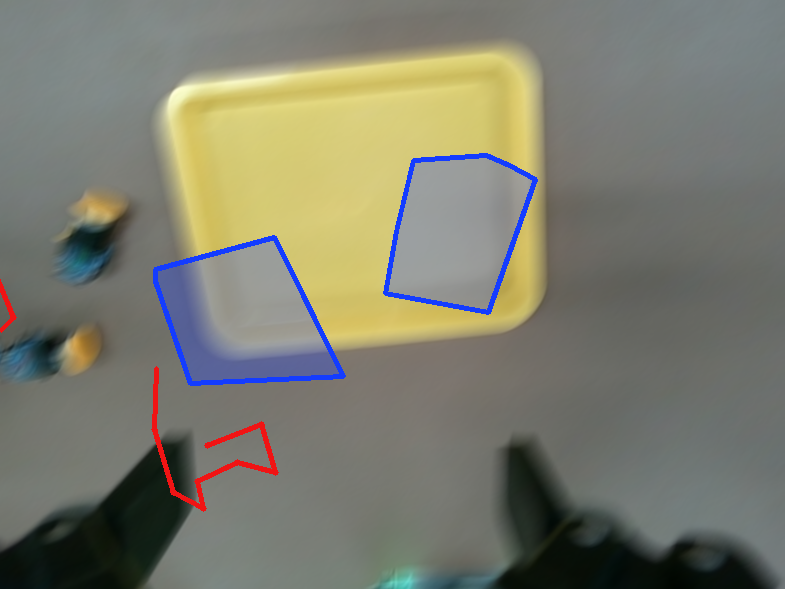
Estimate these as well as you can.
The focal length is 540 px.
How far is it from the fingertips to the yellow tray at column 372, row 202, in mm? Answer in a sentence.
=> The yellow tray at column 372, row 202 is located 378 millimeters from the end effector's fingertips.
